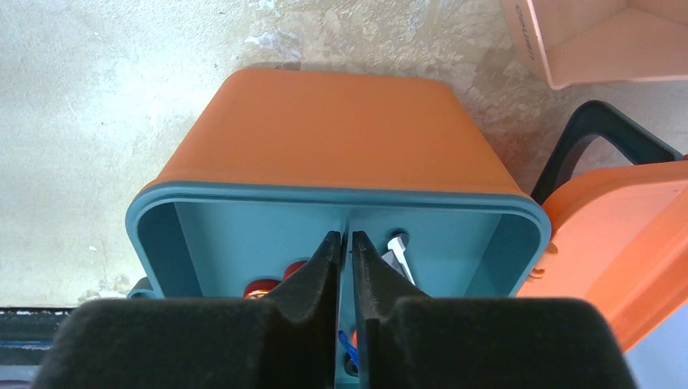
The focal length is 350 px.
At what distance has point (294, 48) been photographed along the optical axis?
8.26 inches

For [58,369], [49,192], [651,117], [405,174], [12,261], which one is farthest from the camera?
[12,261]

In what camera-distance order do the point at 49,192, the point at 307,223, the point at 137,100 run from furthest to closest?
the point at 49,192
the point at 137,100
the point at 307,223

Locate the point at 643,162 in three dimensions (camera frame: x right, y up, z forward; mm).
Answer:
(159, 21, 189)

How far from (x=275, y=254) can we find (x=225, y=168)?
6.8 cm

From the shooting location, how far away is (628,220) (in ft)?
0.654

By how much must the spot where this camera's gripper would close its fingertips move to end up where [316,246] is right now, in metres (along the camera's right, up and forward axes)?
(-0.016, -0.008, 0.026)

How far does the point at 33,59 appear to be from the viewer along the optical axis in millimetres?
209

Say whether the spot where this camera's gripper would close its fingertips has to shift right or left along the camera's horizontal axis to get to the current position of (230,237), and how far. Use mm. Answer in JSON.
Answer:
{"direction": "left", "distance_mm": 56}

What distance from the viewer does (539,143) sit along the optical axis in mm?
258

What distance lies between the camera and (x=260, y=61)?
0.702 feet

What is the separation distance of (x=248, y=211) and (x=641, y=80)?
191 mm

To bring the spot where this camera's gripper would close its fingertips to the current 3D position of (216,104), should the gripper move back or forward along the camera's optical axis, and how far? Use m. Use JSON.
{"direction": "forward", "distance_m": 0.019}

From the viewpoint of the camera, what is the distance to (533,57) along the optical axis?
18.8 centimetres

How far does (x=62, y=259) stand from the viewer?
32.3 cm

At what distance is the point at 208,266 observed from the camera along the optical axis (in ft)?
0.577

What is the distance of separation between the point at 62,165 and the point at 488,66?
1.011 ft

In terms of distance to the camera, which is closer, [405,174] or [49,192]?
[405,174]

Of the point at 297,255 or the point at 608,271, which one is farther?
the point at 608,271

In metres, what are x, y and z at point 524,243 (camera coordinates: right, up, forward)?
(0.072, -0.018, 0.144)

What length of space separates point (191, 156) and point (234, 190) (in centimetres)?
2.8

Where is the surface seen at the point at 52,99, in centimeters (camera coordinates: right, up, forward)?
(-19.2, 6.5, 22.4)

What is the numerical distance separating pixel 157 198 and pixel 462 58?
0.619 ft

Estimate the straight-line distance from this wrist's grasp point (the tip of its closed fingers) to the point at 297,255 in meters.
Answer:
0.041

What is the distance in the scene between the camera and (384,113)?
0.171 meters

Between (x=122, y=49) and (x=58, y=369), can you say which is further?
(x=122, y=49)

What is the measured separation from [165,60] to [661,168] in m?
0.268
